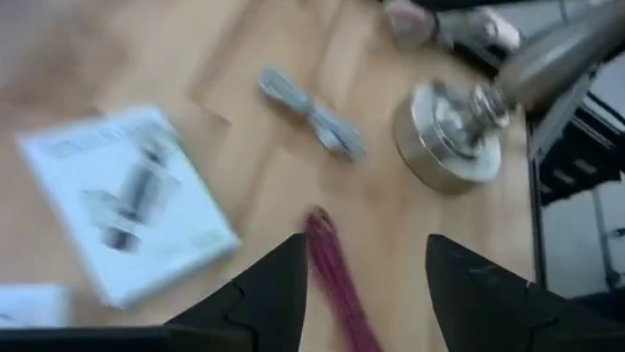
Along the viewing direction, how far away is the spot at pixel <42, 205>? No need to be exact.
approx. 24 cm
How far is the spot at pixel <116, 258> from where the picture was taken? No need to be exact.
approx. 23 cm
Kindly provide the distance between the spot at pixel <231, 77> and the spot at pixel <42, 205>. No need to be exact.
approx. 17 cm
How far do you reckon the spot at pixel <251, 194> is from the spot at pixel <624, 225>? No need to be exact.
approx. 244 cm
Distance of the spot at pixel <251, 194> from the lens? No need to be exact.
approx. 30 cm
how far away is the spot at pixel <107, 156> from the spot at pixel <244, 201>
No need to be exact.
approx. 10 cm
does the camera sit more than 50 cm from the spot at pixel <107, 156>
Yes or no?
no
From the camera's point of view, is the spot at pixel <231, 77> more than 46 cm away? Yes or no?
no
